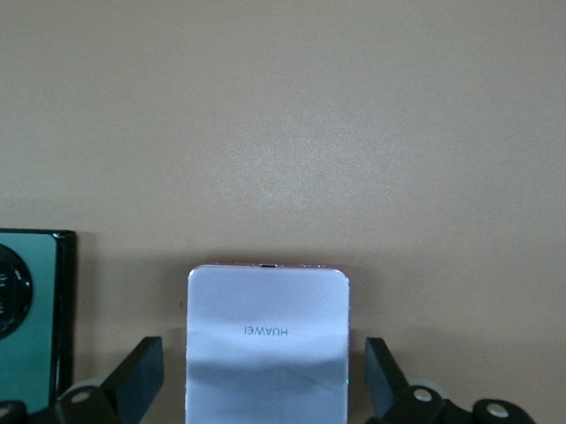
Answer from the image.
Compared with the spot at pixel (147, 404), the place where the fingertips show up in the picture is higher.
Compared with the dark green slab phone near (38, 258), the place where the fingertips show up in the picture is lower.
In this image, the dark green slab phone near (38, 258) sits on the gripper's left.
